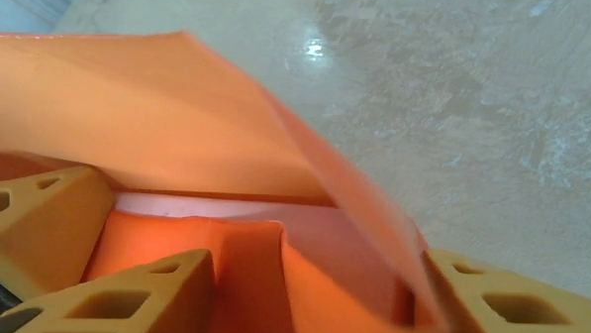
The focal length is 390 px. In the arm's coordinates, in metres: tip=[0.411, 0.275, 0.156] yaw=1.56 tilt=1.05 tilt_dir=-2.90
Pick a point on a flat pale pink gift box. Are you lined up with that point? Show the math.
Flat pale pink gift box: pixel (198, 206)
Where the gripper would land if lowered straight down: (317, 268)
Offset right in the picture ≈ -0.033 m
Offset up in the picture ≈ 0.018 m
Picture right, in the arm's axes = (cos(yaw), sin(yaw)) = (cos(1.56), sin(1.56)) = (0.011, 1.000)
Picture up, in the arm's axes = (-sin(yaw), cos(yaw)) = (-1.000, 0.011)
Move = offset right · picture right + offset up · picture up = -0.033 · (0.011, 1.000) + 0.018 · (-1.000, 0.011) = (-0.018, -0.033) m
Goal = tip + move = (0.411, 0.275) + (-0.018, -0.033) = (0.393, 0.242) m
Length of the move = √((-0.018)² + (-0.033)²) = 0.038 m
Lined up (within 0.02 m)? 0.038 ≥ 0.02, so no
